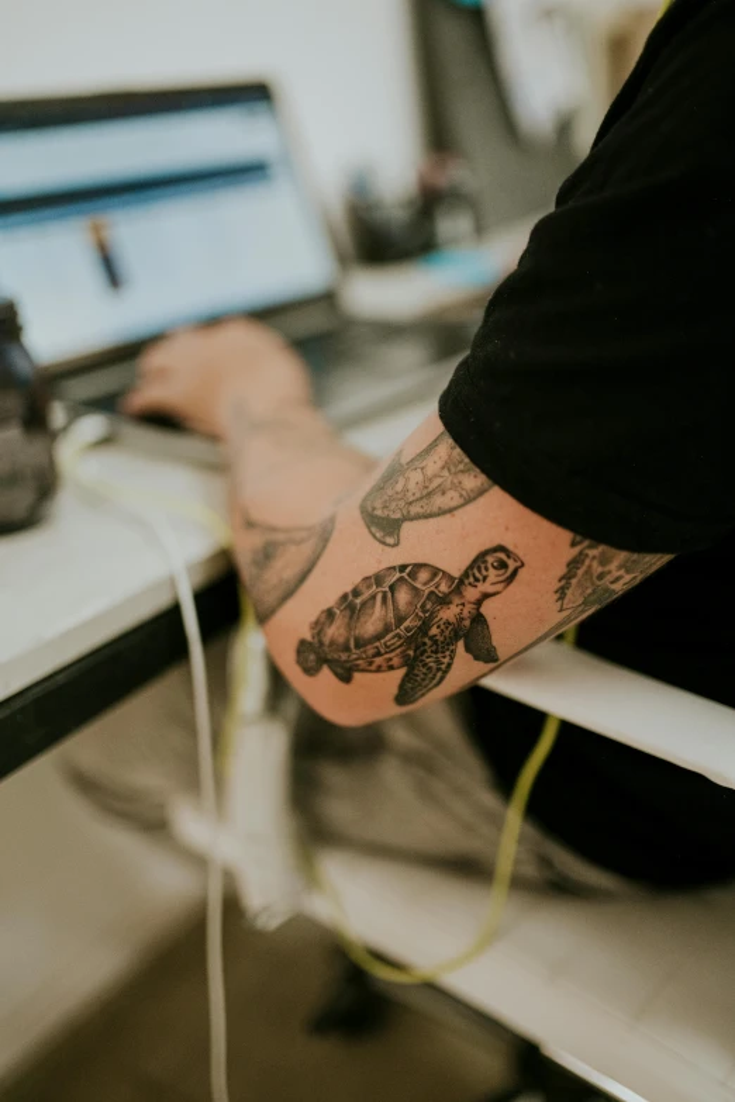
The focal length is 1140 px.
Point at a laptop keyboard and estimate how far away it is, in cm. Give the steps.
Pixel: (337, 370)
Edge pixels: (58, 396), (466, 348)
Apparent size = sqrt((466 - 58)**2 + (396 - 348)**2) = 411 px
Actual size ~ 27.6 cm
Distance = focal length * actual size / apparent size = 1140 * 27.6 / 411 = 76.6 cm
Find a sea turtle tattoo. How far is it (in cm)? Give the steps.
Pixel: (409, 624)
Edge pixels: (299, 663), (521, 565)
Apparent size = sqrt((521 - 299)**2 + (663 - 565)**2) = 243 px
Actual size ~ 9.9 cm
Distance = focal length * actual size / apparent size = 1140 * 9.9 / 243 = 46.4 cm
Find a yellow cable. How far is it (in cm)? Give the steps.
Pixel: (310, 859)
Edge pixels: (86, 449), (492, 939)
Apparent size = sqrt((492 - 86)**2 + (939 - 449)**2) = 636 px
Actual size ~ 31.1 cm
Distance = focal length * actual size / apparent size = 1140 * 31.1 / 636 = 55.7 cm
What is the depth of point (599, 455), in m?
0.41
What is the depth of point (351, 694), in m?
0.50
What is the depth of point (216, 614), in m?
0.55
